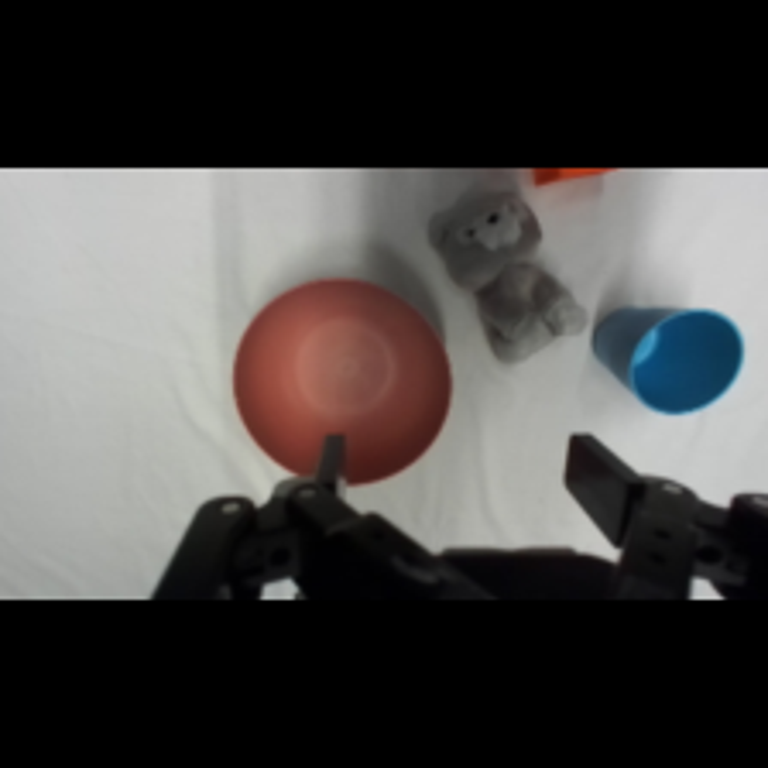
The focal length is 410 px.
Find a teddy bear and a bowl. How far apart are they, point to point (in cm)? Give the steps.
Teddy bear: pixel (502, 276), depth ≈ 31.6 cm
Bowl: pixel (344, 378), depth ≈ 39.4 cm
Offset across the image ≈ 14.9 cm
Depth offset = 39.4 - 31.6 = 7.8 cm
Distance = √(offset across the image² + depth offset²) = √(14.9² + 7.8²) = 16.8 cm
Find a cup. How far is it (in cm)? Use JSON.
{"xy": [670, 358], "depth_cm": 35.4}
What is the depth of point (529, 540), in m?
0.446
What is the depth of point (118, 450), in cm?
42.2
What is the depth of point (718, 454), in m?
0.410
